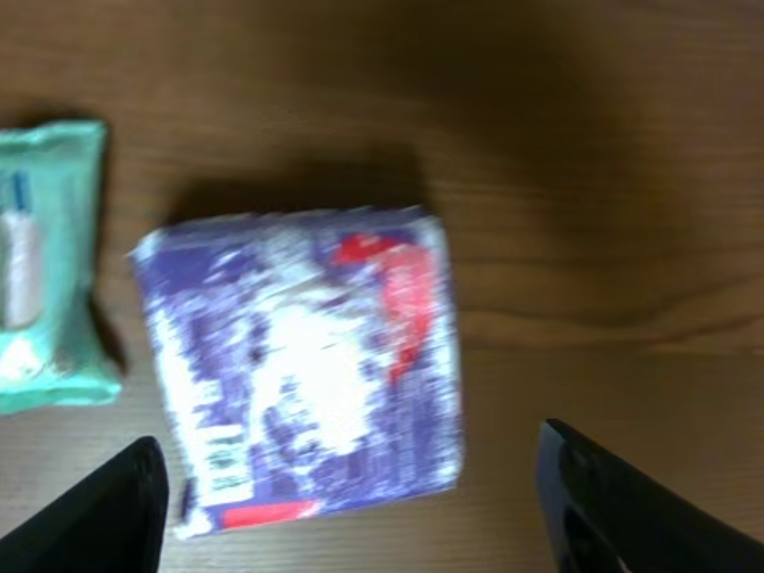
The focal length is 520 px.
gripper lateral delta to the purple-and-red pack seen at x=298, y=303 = left: 15 mm
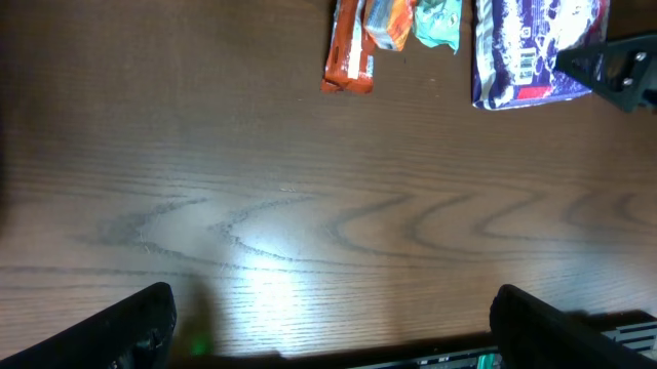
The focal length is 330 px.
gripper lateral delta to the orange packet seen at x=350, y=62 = right: 18 mm
